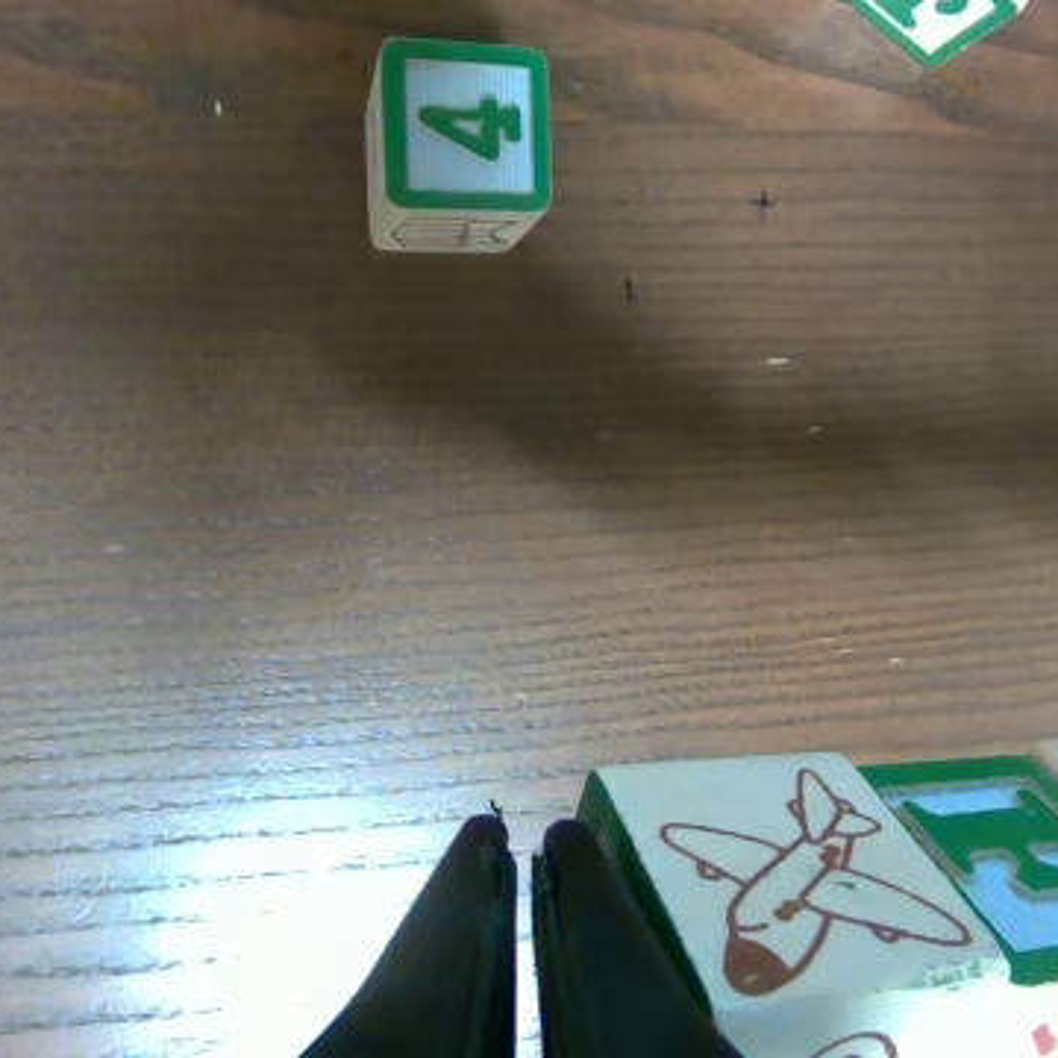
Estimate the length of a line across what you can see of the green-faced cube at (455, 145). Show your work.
Physical size ≈ 3.1 cm
Edge pixels: (368, 145), (548, 145)
Size in pixels = 548 − 368 = 180 px
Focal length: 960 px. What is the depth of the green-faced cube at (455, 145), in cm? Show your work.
Depth = focal length × physical size / size in pixels = 960 × 3.1 / 180 = 16.5 cm
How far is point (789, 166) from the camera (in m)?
0.215
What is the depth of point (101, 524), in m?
0.181
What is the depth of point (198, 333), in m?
0.184
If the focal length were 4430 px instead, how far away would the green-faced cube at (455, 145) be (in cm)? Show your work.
Depth = focal length × physical size / size in pixels = 4430 × 3.1 / 180 = 76.3 cm
